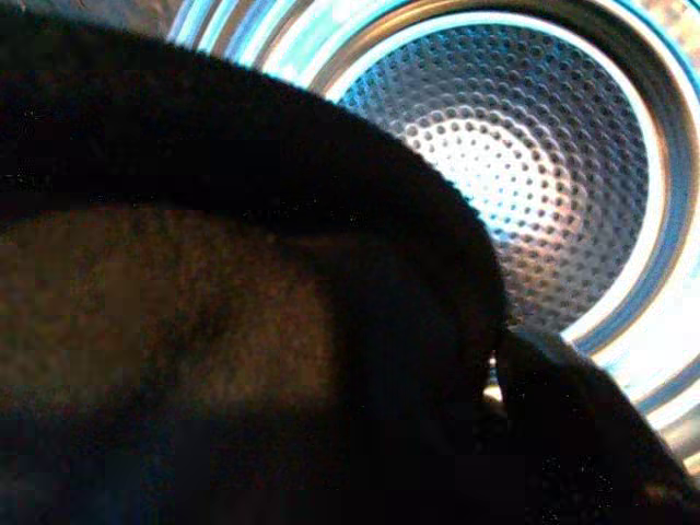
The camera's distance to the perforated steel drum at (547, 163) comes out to 39 centimeters.
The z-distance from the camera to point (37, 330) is 8 centimeters.
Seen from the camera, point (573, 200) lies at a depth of 39 centimeters.
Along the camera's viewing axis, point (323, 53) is 41 centimeters out.
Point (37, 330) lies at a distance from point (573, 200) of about 41 centimeters.
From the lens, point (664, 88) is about 34 centimeters away.
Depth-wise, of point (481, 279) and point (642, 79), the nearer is point (481, 279).
